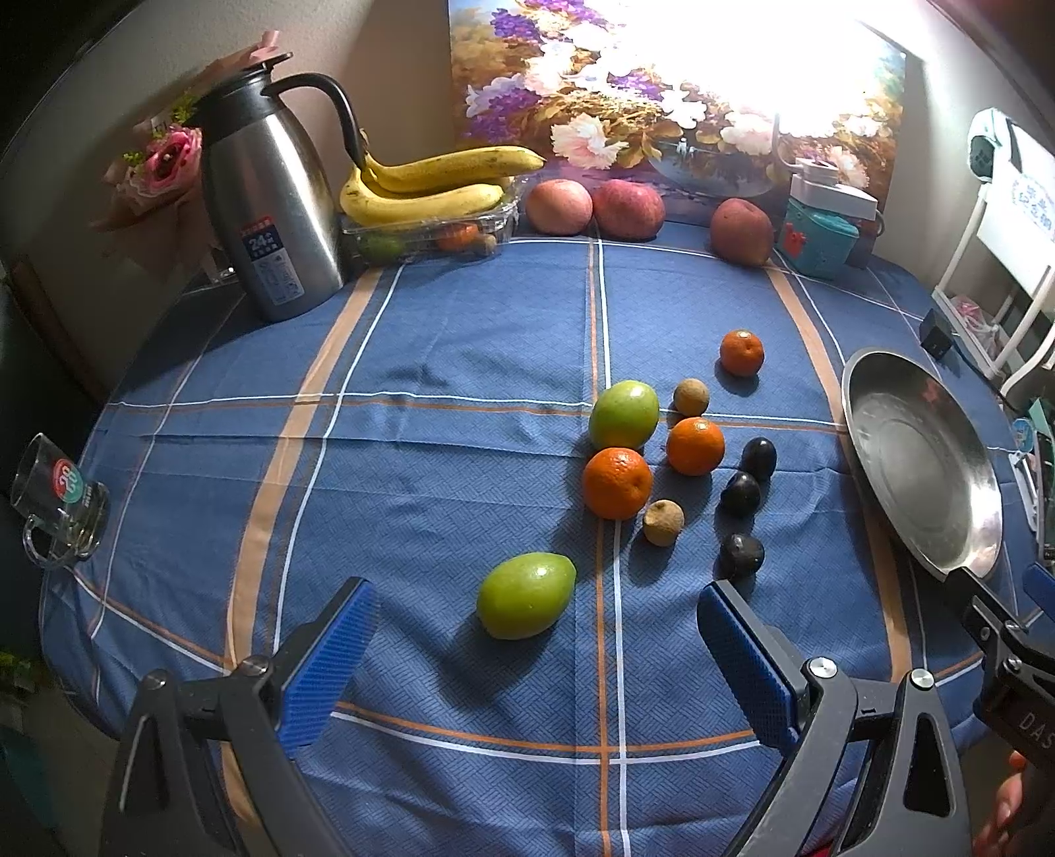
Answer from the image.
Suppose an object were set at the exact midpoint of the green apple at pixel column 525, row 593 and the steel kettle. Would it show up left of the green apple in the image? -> yes
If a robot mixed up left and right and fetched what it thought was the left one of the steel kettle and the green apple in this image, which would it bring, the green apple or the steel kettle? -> the green apple
